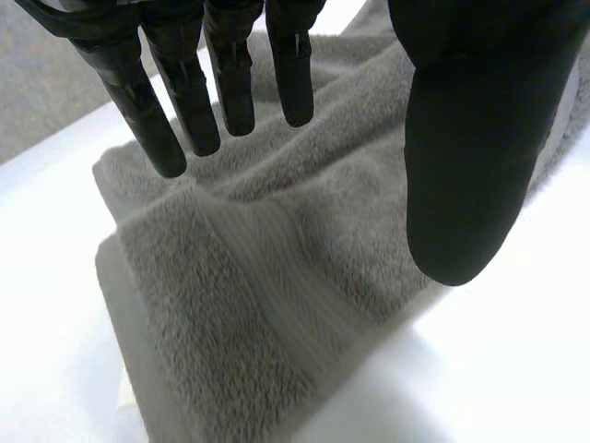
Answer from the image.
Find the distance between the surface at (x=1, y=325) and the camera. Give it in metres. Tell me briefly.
About 0.327 m from the camera.

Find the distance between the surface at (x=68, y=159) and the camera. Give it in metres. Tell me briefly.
About 0.522 m from the camera.

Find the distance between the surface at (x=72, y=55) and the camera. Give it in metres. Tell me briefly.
About 0.578 m from the camera.

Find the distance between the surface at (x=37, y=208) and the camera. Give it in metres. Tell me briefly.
About 0.448 m from the camera.

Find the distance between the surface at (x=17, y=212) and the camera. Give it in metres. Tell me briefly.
About 0.455 m from the camera.

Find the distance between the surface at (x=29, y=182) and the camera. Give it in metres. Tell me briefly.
About 0.509 m from the camera.

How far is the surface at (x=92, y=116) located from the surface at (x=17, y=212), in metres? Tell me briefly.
My estimate is 0.230 m.

